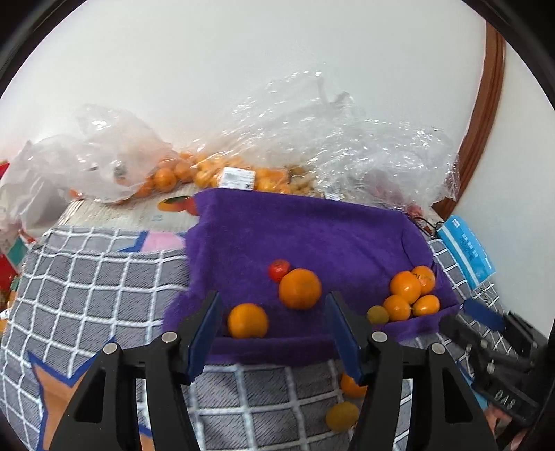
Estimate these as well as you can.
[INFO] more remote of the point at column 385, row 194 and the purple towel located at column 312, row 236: The point at column 385, row 194.
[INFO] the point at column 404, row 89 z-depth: 31.8 cm.
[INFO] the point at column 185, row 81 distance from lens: 27.5 cm.
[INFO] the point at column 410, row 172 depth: 29.2 cm.
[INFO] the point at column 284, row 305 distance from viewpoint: 20.8 cm.
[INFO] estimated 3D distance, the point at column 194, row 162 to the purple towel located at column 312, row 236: 23.1 cm.
